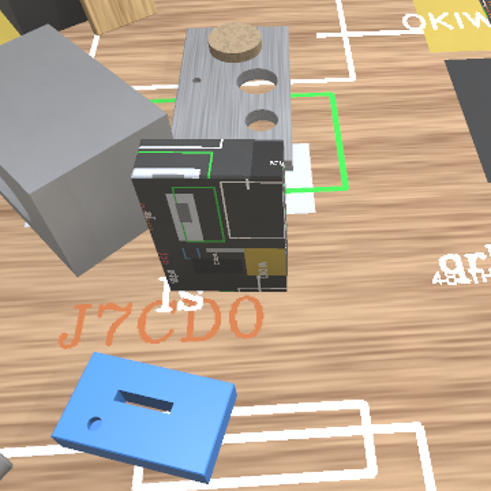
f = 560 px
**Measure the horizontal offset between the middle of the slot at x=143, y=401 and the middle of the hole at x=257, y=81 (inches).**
8.6 in

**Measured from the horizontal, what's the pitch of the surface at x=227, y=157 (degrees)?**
0 degrees

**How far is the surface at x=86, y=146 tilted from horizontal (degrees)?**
0 degrees

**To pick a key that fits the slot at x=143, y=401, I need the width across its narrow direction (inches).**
0.2 in

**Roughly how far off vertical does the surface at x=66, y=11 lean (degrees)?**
0 degrees

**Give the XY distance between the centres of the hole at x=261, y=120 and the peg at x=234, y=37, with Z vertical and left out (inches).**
3.1 in

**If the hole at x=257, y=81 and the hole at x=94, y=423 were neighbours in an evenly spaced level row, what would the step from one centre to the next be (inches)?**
9.1 in

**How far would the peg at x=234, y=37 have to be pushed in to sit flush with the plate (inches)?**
0.3 in

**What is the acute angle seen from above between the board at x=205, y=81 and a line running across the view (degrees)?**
88 degrees

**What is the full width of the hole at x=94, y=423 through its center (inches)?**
0.2 in

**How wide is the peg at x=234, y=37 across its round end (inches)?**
1.4 in

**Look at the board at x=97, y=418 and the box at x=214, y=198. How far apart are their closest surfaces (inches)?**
1.7 in

